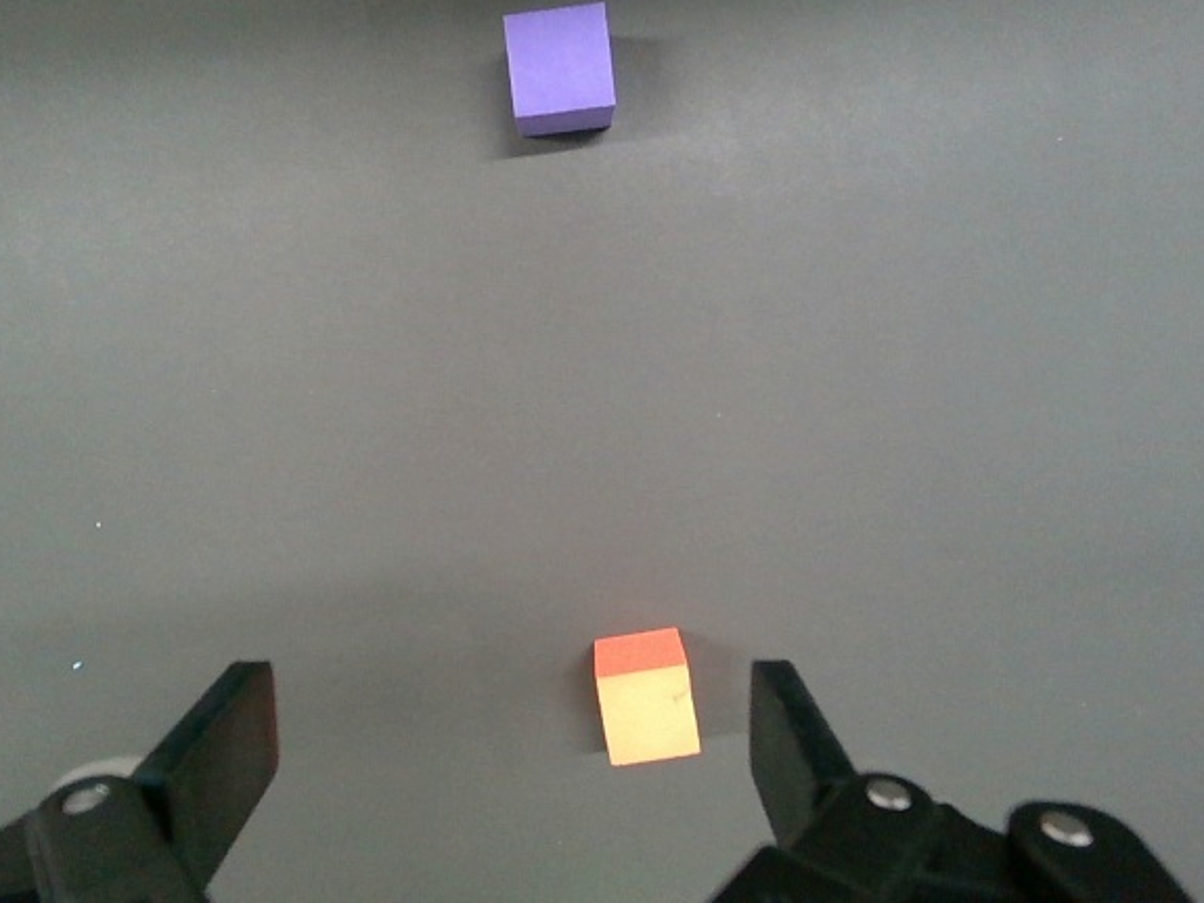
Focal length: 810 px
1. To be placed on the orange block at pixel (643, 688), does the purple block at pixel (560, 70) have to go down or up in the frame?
down
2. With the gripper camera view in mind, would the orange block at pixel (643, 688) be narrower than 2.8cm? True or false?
false
